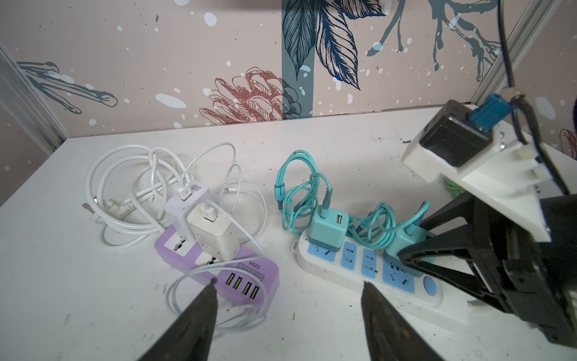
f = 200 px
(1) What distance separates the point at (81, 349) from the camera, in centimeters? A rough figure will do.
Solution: 20
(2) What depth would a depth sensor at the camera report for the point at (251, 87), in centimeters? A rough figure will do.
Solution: 52
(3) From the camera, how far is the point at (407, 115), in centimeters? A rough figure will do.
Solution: 57
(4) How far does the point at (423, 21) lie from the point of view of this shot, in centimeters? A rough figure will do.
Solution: 51
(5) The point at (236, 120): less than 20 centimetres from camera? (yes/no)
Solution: No
